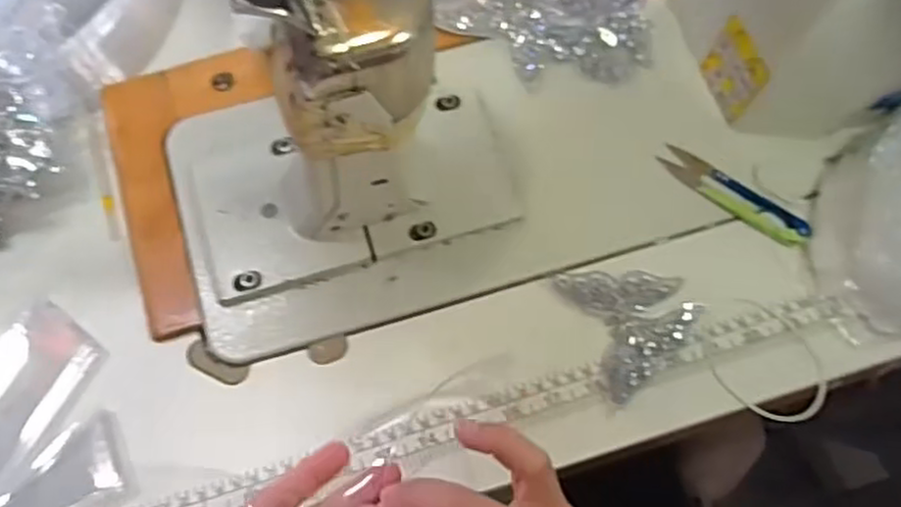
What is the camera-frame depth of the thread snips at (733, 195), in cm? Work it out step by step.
Edge pixels: (660, 155), (808, 240)
Physical size parallel to the image plane ≈ 11.2 cm
Size in pixels = √((808 - 660)² + (240 - 155)²) = 171 px
Focal length ≈ 720 px
Depth = focal length · physical size / size in pixels = 720 · 11.2 / 171 = 47.2 cm
